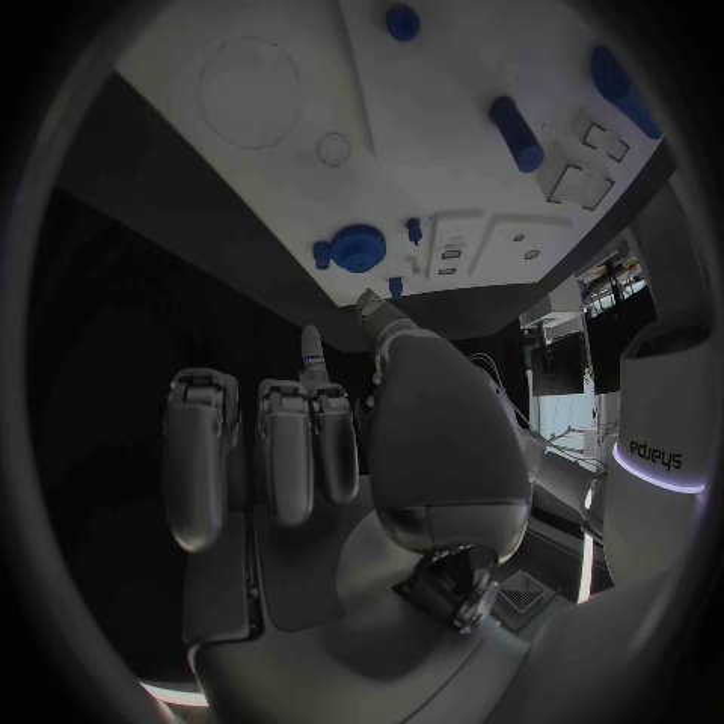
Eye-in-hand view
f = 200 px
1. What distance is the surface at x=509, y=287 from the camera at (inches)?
about 12.1 inches
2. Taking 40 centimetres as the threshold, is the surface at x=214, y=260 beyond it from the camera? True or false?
false
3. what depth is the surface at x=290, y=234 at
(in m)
about 0.185 metres
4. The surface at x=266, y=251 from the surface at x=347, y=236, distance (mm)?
about 99 millimetres
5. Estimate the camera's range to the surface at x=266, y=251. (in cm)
about 20.7 centimetres
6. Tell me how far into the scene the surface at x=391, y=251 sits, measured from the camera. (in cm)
about 22.6 centimetres
